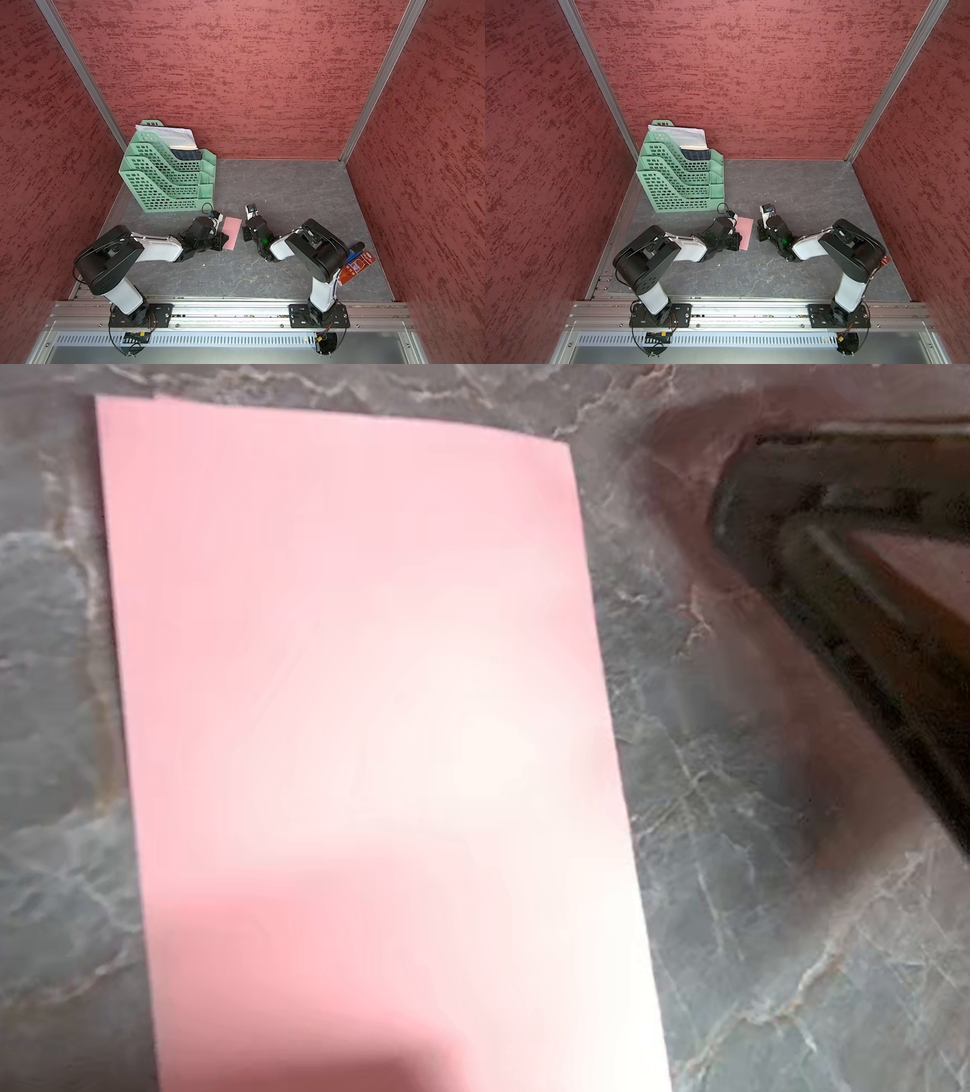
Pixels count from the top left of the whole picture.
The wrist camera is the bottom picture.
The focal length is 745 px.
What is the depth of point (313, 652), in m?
0.109
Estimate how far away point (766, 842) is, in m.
0.141
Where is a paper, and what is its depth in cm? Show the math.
Position in the image: (379, 777)
Endpoints: (146, 933), (636, 883)
Size in pixels = sqrt((636 - 146)**2 + (933 - 883)**2) = 493 px
Real size ~ 7.6 cm
Distance = focal length * real size / size in pixels = 745 * 7.6 / 493 = 11.5 cm
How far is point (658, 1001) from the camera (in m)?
0.123
